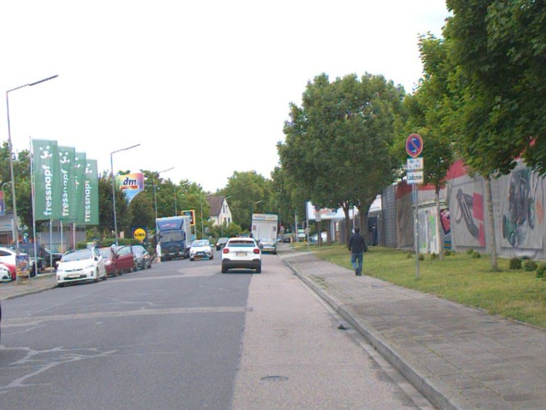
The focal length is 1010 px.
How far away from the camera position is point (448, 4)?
1645 cm

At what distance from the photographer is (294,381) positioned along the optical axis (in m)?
10.8

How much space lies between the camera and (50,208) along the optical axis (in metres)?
52.2

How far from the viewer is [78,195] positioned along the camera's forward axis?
5902 centimetres

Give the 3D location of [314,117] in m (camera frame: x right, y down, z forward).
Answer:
(2.45, -4.90, 59.67)

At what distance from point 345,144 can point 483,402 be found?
4936cm

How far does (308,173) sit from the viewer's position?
5917 cm

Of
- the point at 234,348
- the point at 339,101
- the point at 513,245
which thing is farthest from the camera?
the point at 339,101

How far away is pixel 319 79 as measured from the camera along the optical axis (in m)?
61.8

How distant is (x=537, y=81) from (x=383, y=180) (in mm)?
44368

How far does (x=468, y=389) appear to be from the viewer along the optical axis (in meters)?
9.27

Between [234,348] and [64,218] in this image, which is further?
[64,218]

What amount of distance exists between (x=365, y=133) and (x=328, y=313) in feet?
123

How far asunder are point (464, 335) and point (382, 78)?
48.3m

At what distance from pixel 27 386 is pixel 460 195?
35.7 metres

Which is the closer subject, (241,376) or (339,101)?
(241,376)

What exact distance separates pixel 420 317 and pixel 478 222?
2525 cm

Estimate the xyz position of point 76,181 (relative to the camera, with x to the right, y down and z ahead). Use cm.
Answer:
(-1142, -127, 5899)

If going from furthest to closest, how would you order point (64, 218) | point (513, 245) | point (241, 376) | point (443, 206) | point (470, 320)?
point (64, 218) → point (443, 206) → point (513, 245) → point (470, 320) → point (241, 376)

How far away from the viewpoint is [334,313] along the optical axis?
814 inches

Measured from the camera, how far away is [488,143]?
55.3 ft

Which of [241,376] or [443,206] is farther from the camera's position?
[443,206]

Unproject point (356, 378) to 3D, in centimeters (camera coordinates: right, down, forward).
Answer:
(92, 182, 1105)
